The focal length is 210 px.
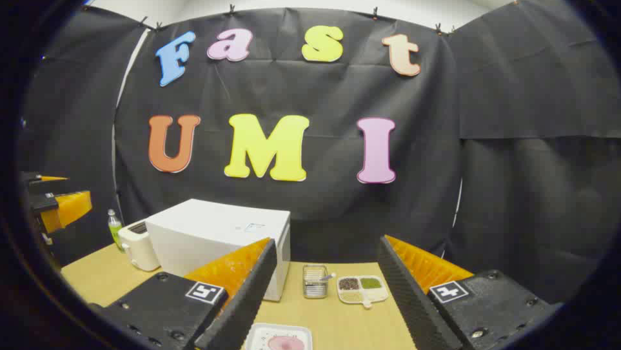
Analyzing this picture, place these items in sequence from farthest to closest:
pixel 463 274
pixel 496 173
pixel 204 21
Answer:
pixel 204 21, pixel 496 173, pixel 463 274

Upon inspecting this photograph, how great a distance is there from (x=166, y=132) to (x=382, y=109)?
41.95 inches

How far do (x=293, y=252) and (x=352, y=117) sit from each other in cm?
76.0

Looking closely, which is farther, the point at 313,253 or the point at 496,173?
the point at 313,253

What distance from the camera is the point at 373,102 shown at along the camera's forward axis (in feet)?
2.82

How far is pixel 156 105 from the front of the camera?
0.82m

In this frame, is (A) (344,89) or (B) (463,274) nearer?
(B) (463,274)

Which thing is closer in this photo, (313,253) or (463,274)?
(463,274)

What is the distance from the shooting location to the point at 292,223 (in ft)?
2.97

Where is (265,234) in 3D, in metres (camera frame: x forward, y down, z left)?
(0.551, 0.191, 0.128)

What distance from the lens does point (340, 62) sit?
844 mm

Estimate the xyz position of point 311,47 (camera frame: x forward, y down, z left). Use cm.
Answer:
(83.8, -71.0, 0.5)

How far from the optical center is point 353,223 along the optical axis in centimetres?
89.6

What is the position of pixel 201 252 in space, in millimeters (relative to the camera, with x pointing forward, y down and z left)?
(487, 251, 308)

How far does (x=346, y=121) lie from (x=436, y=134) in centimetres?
45.1

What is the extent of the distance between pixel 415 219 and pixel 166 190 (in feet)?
4.10

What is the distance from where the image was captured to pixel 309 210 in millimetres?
898

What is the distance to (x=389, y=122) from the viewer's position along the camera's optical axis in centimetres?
84.9

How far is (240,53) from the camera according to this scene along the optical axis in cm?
80.7

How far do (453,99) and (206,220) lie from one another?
1.24 meters

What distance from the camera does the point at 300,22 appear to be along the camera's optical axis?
0.81m

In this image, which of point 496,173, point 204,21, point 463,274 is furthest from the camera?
point 204,21

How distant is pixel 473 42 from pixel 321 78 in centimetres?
85.3
